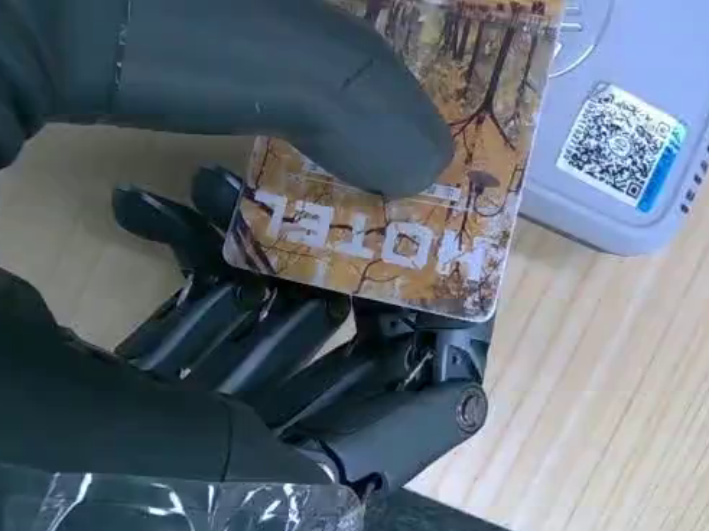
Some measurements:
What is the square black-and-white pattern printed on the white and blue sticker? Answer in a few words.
a QR code
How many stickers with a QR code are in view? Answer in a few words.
just one
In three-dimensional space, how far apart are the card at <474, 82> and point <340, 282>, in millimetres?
46 millimeters
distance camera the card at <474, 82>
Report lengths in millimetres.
117 millimeters
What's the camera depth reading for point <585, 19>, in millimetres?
135 millimeters
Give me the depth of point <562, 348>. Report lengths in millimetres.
171 millimeters
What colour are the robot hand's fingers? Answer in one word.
black
